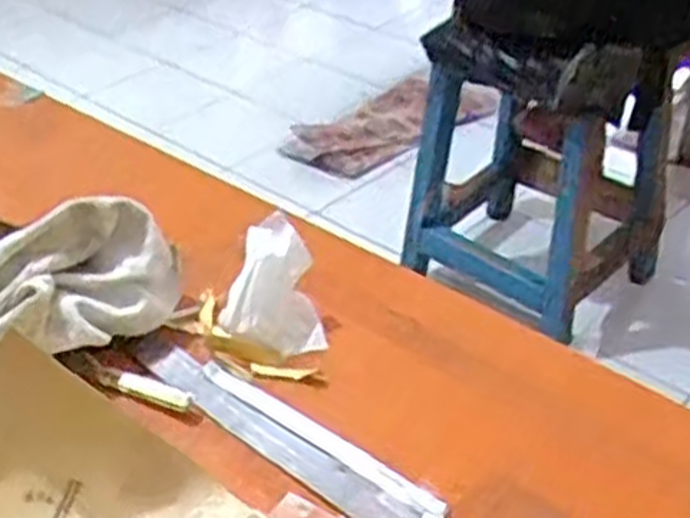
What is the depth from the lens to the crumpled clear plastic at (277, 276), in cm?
60.6
